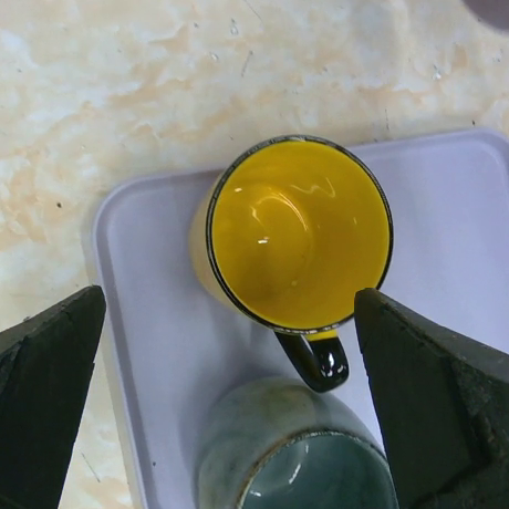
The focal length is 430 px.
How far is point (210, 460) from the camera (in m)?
0.200
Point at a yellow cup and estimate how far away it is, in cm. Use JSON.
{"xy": [291, 232], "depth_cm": 27.0}
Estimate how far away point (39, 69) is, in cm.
25.2
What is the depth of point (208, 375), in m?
0.260
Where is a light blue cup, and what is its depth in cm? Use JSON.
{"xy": [323, 470], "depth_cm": 24.4}
